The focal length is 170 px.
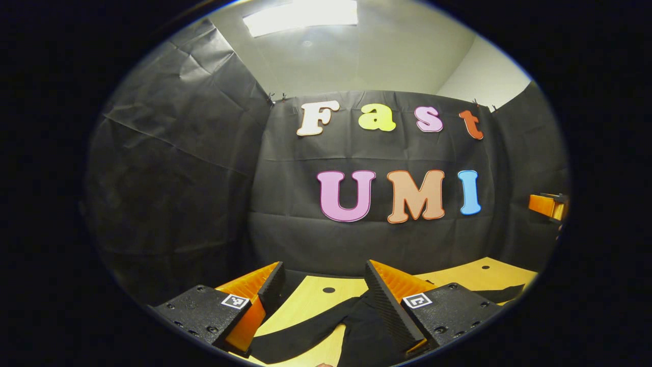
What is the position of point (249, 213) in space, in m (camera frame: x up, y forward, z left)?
(-0.205, 0.959, 0.495)

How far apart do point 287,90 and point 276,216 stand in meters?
2.314

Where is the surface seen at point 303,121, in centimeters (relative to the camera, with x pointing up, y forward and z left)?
(51.2, 104.1, 15.3)

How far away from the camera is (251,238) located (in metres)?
0.915

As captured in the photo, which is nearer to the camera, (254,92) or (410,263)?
(410,263)

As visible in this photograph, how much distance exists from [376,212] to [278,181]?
611mm

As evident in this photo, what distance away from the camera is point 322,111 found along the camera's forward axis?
3.359ft

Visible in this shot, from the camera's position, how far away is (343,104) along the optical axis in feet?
3.288

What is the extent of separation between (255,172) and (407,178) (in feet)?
3.089

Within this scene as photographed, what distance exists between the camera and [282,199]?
3.075 ft

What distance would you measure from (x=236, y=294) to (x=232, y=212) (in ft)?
2.578

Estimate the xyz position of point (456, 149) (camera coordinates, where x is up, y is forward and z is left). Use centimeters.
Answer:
(26.2, 74.6, -82.4)

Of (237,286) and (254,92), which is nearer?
(237,286)

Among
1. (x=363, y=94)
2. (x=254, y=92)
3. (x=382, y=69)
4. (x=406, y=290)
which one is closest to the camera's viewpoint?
(x=406, y=290)

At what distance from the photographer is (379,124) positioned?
907 millimetres

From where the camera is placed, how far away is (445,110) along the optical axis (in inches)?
31.89

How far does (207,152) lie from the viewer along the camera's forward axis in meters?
0.529

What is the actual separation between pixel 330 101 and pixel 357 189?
75.1 cm

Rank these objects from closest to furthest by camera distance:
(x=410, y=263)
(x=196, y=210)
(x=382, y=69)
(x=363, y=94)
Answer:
(x=196, y=210) < (x=410, y=263) < (x=363, y=94) < (x=382, y=69)

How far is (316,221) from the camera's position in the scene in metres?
0.863

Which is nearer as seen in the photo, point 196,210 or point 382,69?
point 196,210

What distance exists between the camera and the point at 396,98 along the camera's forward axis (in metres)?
0.923

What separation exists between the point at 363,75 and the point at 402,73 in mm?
549
